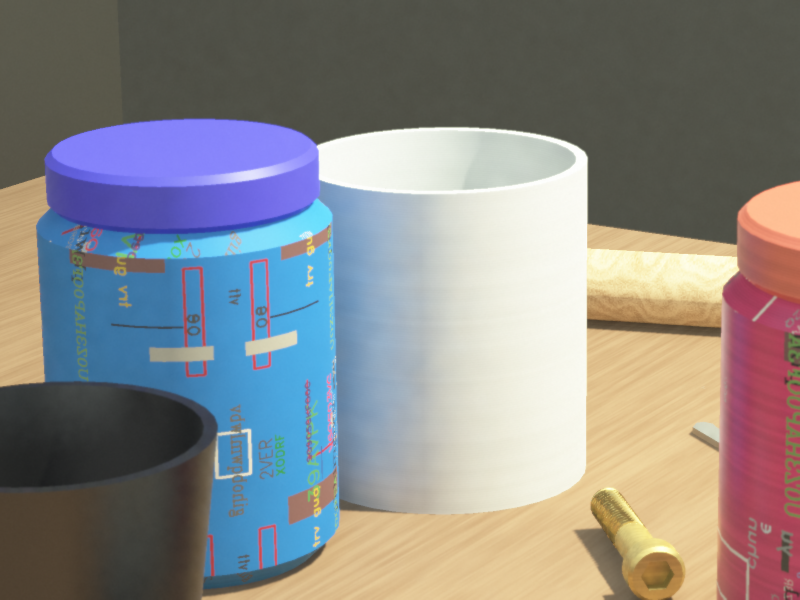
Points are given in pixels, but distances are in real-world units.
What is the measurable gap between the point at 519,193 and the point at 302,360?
0.084 m

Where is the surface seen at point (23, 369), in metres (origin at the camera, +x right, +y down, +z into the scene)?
(-0.127, 0.023, 0.901)

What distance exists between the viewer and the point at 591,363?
89.7 cm

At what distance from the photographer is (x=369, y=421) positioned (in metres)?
0.761

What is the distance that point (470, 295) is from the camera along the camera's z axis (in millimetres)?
744

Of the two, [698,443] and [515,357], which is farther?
[698,443]

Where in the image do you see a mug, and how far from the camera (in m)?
(458,317), 0.746 m

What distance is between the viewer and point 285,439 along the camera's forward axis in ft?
2.308

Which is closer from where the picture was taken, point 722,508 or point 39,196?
point 722,508

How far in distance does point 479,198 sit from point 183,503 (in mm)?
209

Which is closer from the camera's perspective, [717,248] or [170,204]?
[170,204]

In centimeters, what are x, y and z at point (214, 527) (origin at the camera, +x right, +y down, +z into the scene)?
(-4.9, 6.0, 70.0)

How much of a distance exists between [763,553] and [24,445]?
169 mm

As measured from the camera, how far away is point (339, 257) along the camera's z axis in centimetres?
75.4

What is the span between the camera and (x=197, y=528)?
1.840 ft

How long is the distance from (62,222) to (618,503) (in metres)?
0.170

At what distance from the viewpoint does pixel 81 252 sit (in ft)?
2.254

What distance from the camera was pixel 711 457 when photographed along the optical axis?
2.640 ft
